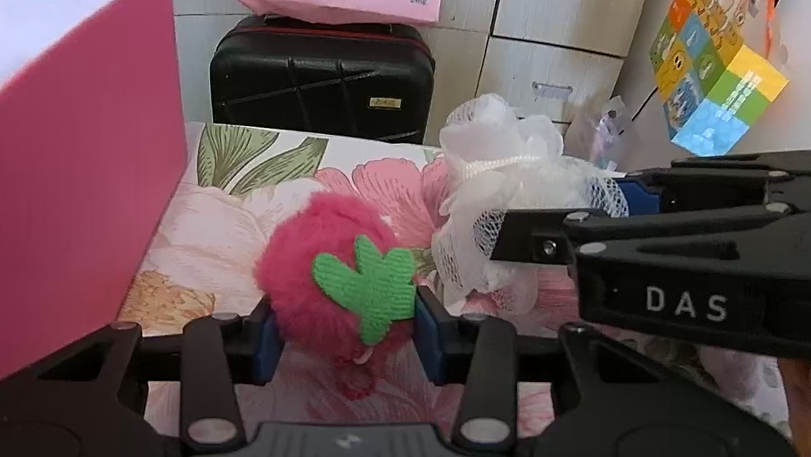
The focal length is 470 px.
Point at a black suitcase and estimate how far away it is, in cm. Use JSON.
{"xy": [321, 77], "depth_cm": 67.9}
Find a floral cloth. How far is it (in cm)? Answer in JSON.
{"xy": [228, 233], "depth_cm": 21.0}
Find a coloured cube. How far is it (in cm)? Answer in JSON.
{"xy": [715, 83], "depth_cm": 46.9}
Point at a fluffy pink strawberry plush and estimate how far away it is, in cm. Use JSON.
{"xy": [328, 264], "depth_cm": 12.6}
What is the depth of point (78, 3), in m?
0.183
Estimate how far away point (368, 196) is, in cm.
23.8
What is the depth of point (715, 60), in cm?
47.5
